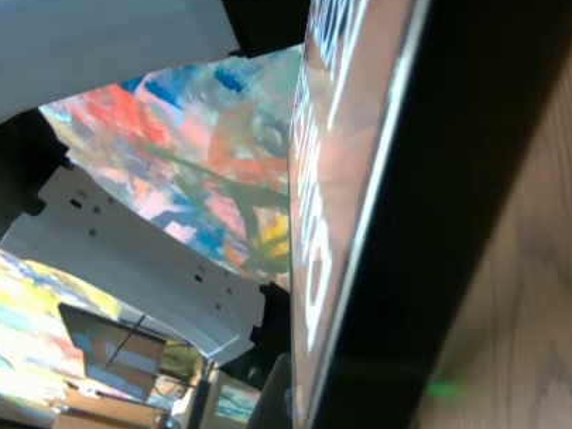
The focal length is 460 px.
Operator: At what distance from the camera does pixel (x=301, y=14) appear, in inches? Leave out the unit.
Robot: 7.4
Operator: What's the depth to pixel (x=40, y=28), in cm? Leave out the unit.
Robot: 21.2
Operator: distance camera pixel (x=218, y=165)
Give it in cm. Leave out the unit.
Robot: 110.5
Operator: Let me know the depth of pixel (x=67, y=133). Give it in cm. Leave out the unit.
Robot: 111.0
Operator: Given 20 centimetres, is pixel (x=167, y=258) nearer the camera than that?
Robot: no
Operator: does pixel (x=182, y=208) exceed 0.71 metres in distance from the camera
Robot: yes
